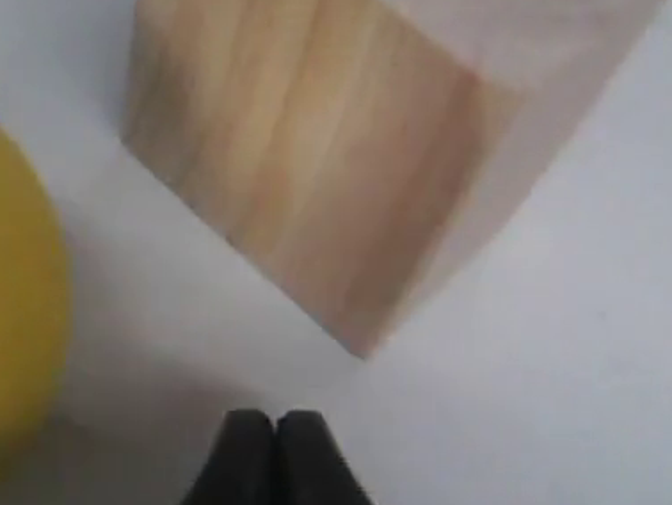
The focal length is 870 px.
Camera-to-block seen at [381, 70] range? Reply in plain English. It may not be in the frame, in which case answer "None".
11.0 cm, roughly.
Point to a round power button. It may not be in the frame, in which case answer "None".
None
